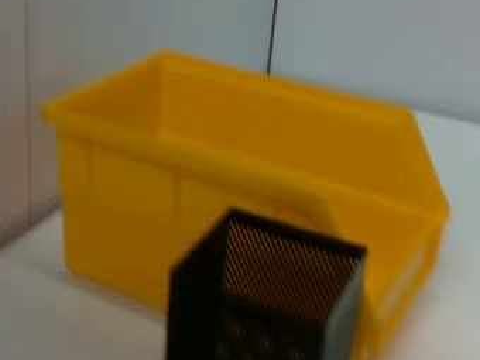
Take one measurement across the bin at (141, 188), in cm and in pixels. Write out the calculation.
Actual size ≈ 23.7 cm
Opposite edges: (58, 149), (436, 250)
Size in pixels = √((436 - 58)² + (250 - 149)²) = 391 px
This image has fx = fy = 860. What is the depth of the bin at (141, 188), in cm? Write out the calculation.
Distance from the camera = focal length · actual size / size in pixels = 860 · 23.7 / 391 = 52.1 cm
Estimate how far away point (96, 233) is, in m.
0.53
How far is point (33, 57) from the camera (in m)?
0.58
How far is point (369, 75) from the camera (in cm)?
87.3
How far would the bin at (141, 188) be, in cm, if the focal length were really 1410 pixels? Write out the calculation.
Distance from the camera = focal length · actual size / size in pixels = 1410 · 23.7 / 391 = 85.5 cm
